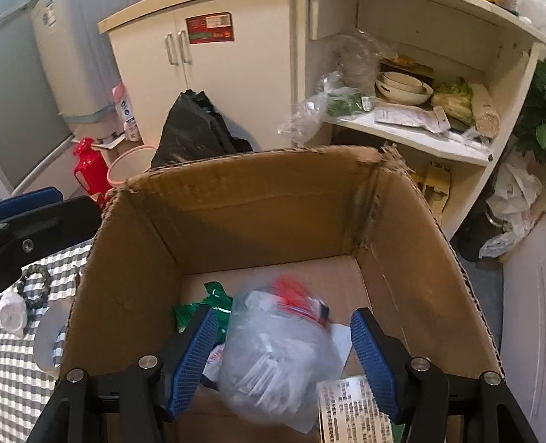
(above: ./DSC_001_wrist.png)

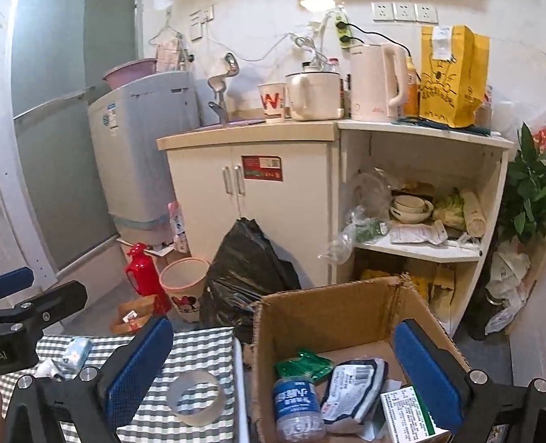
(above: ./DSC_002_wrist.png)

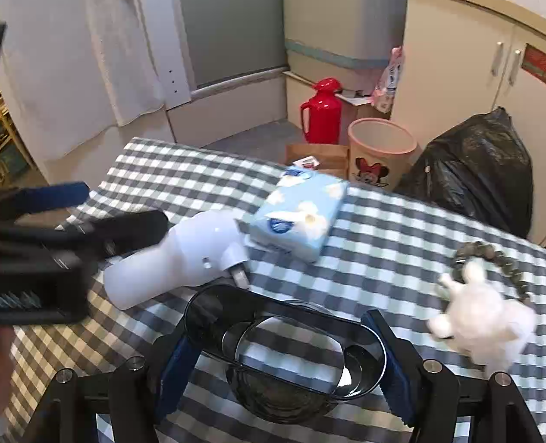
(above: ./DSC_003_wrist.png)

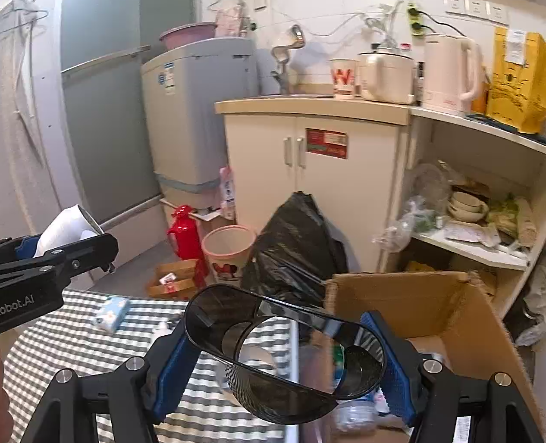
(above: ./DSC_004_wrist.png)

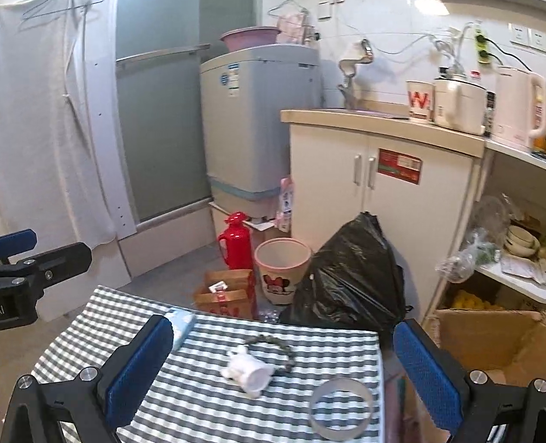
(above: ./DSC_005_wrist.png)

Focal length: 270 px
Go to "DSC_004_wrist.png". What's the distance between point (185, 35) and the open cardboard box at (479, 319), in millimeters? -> about 1506 mm
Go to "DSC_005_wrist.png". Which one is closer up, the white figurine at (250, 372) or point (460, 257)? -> the white figurine at (250, 372)
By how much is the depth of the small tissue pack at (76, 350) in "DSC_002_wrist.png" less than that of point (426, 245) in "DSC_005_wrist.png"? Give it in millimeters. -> 360 mm
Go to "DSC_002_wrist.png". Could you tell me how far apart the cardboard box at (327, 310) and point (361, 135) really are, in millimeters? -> about 682 mm
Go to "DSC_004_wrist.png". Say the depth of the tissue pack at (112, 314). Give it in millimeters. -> about 401 mm
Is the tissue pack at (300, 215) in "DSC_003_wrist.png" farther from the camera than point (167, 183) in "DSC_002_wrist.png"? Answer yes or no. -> no
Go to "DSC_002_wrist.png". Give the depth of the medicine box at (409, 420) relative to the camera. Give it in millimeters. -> about 205 mm
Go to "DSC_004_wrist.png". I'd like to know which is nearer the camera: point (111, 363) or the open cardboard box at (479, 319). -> the open cardboard box at (479, 319)
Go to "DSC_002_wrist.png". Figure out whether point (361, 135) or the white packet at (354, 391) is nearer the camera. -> the white packet at (354, 391)
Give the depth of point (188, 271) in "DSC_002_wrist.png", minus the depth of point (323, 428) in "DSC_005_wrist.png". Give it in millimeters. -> 971 mm
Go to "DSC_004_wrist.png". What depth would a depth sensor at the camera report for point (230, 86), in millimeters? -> about 1109 mm
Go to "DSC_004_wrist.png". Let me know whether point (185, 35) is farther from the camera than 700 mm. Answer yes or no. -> yes
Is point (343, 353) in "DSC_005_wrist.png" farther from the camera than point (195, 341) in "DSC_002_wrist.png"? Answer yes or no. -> no
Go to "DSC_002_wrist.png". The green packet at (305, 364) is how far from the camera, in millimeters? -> about 376 mm
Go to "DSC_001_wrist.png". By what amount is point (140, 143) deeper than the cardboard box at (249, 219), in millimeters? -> about 780 mm
